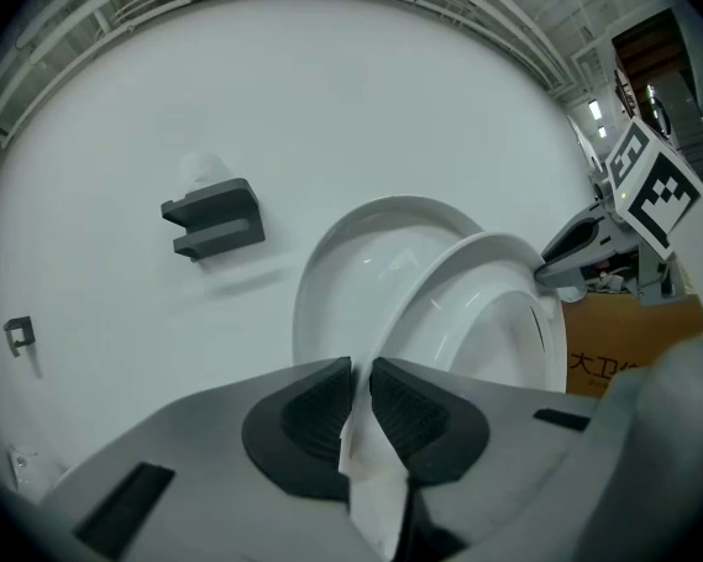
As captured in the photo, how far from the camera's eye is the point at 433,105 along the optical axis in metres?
0.458

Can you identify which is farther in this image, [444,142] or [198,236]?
[444,142]

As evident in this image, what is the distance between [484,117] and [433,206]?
813 millimetres

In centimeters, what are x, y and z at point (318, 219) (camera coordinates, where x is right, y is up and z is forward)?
(-7.2, 13.1, 38.2)

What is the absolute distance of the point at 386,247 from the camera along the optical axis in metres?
0.239

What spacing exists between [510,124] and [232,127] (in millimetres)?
1229

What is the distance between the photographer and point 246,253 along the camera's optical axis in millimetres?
350

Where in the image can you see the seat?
[492, 314]

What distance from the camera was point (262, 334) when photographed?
36.0 cm

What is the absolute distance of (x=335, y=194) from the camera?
0.388m

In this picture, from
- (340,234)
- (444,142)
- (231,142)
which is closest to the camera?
(340,234)

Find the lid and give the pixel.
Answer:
[345,284]

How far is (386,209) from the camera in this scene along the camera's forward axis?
0.228m

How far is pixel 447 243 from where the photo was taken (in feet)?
0.848

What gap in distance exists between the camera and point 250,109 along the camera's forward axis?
329 mm

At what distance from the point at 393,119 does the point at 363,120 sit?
0.323ft

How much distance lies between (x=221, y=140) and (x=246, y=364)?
0.511 meters

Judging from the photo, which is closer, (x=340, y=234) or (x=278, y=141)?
(x=340, y=234)

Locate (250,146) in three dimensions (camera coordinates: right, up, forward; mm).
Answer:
(-237, 304, 339)

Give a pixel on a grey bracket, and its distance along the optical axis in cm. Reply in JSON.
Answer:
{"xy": [214, 218], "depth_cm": 30.8}
